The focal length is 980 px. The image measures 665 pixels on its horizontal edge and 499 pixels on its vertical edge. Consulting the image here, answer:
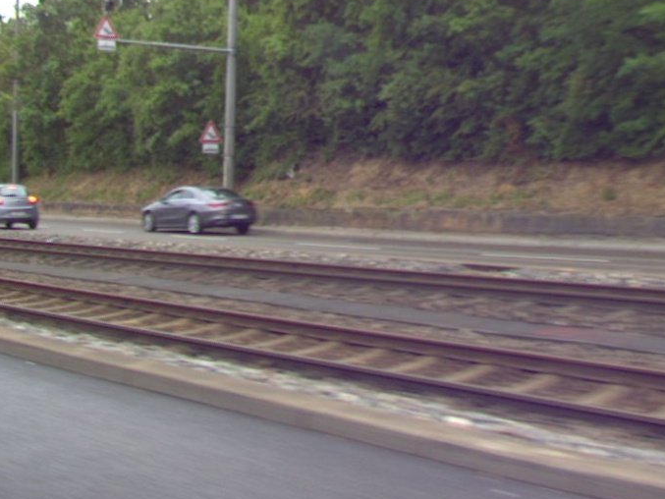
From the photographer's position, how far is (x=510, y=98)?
24.9 metres

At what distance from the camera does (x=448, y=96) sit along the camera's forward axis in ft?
86.1

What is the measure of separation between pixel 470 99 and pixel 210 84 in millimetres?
14839

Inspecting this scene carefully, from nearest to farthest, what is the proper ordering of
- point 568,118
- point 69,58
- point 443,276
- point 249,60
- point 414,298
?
point 414,298, point 443,276, point 568,118, point 249,60, point 69,58

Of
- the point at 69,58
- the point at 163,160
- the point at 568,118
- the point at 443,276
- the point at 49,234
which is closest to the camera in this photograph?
the point at 443,276

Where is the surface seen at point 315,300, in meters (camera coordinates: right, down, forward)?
(-0.19, 0.60, 12.24)

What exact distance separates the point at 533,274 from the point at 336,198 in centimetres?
1606

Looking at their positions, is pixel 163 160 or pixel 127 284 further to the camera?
pixel 163 160

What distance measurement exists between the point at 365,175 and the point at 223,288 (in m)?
16.2

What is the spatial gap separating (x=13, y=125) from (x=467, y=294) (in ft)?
164

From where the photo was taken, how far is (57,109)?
52.9m

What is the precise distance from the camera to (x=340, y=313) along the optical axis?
37.5 feet

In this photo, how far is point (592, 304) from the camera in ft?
34.4

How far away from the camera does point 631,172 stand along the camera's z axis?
22.4 meters

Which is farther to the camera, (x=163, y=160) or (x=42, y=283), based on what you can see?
(x=163, y=160)

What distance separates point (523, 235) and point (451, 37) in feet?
23.6

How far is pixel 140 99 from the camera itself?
40.6 m

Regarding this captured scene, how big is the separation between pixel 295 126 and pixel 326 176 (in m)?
2.62

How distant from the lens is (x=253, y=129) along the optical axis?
33280mm

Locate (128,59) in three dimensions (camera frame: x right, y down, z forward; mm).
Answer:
(-8440, -7696, 40972)

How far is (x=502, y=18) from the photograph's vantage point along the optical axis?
24632 millimetres

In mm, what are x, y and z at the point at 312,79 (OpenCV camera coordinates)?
(-620, -5585, 32768)

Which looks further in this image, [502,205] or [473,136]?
[473,136]
